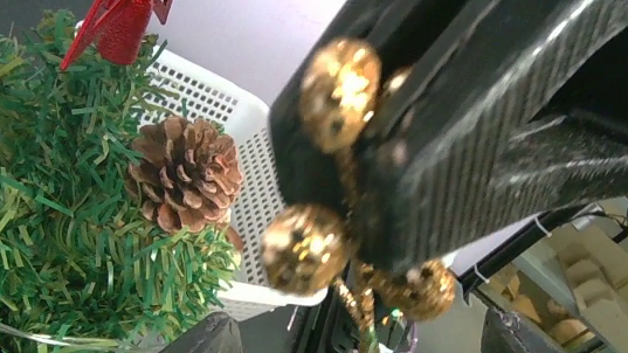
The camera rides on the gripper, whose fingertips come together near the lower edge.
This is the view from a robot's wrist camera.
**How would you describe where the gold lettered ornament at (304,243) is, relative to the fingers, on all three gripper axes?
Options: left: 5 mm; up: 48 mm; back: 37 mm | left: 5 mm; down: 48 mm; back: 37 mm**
left: 5 mm; up: 48 mm; back: 37 mm

